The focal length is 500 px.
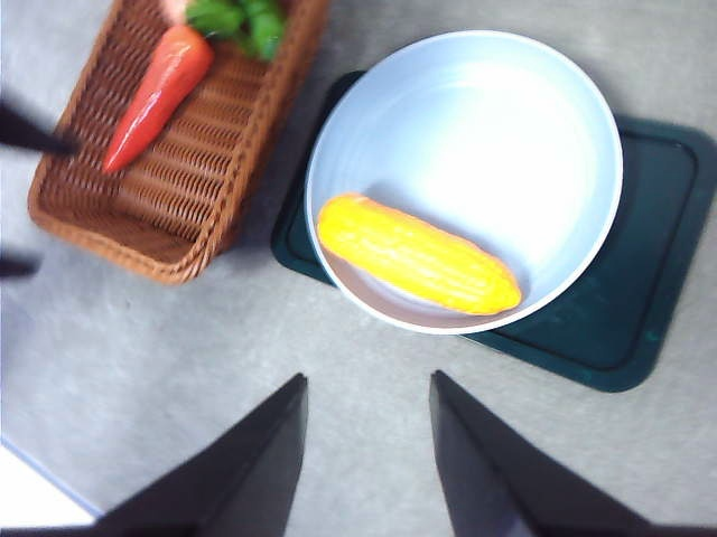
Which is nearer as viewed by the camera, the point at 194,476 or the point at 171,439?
the point at 194,476

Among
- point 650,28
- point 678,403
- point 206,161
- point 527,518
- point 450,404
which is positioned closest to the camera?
point 527,518

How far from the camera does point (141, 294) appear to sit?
418mm

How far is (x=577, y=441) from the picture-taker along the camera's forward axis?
290 mm

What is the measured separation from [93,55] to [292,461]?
0.419m

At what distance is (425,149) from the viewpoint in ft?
1.173

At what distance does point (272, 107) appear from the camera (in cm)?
34.4

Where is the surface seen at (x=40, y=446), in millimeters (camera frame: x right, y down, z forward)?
(-271, 150, 420)

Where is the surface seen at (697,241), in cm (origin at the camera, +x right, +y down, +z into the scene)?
(18.7, -1.5, 28.8)

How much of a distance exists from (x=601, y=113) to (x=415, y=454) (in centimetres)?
23.4

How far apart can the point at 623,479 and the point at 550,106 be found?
227mm

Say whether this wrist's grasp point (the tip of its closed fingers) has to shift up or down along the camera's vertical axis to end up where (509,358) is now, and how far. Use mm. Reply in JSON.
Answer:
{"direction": "down", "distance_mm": 27}

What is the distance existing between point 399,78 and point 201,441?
29.9 cm

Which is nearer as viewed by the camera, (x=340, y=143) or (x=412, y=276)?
(x=412, y=276)

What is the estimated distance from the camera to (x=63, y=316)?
17.47 inches

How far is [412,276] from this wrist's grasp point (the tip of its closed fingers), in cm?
18.1

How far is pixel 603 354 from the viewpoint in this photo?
0.958 feet

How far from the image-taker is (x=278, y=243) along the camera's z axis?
380mm

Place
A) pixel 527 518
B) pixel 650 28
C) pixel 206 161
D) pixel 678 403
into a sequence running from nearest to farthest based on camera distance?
pixel 527 518 < pixel 678 403 < pixel 650 28 < pixel 206 161

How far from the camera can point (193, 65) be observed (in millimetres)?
407

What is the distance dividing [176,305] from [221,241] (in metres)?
0.096

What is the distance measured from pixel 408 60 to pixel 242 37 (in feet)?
0.478

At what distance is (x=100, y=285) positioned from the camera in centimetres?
43.6

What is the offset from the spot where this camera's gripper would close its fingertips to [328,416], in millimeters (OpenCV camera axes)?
(-27, 72, 218)

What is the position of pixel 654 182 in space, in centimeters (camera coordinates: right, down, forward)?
(17.1, -5.0, 30.3)

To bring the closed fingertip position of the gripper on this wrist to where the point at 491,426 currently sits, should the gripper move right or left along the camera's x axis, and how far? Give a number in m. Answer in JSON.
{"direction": "right", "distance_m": 0.021}

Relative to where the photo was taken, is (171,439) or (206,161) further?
(206,161)
